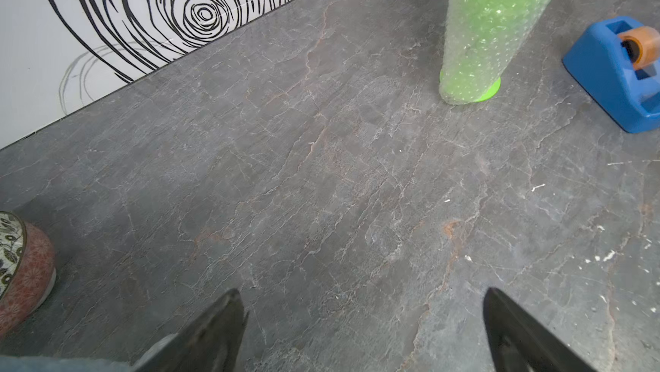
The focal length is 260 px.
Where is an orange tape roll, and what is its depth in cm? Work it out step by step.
Pixel: (641, 40)
Endpoints: (635, 28), (652, 63)
Apparent size = sqrt((652 - 635)**2 + (63 - 28)**2) = 39 px
Actual size ~ 3.8 cm
Depth = focal length * actual size / apparent size = 260 * 3.8 / 39 = 25.3 cm
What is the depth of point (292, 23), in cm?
41.1
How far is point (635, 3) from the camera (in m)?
0.364
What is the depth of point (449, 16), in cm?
24.1
